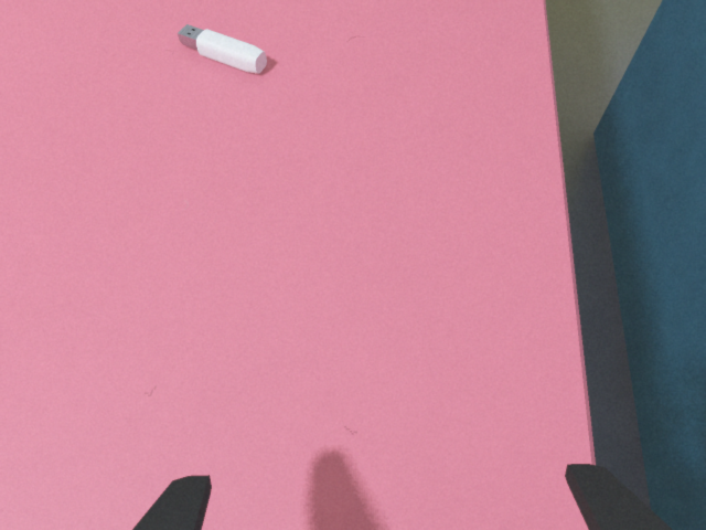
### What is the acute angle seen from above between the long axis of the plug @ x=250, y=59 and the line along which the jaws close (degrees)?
29°

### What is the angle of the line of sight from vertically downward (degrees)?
31°

